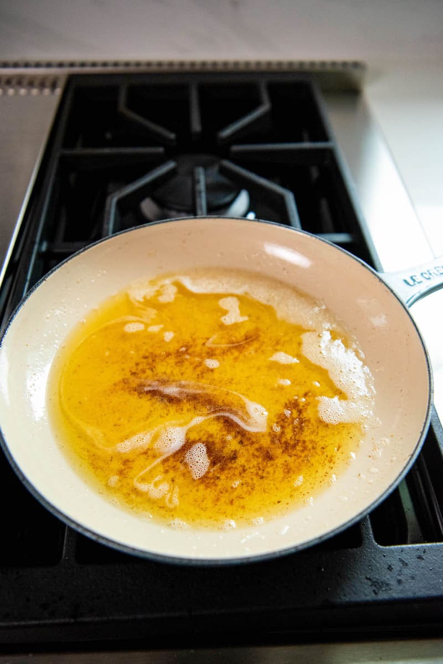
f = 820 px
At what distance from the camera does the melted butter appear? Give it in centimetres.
55 centimeters
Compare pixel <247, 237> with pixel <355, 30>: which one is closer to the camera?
Pixel <247, 237>
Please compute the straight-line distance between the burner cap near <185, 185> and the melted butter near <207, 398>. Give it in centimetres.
22 centimeters
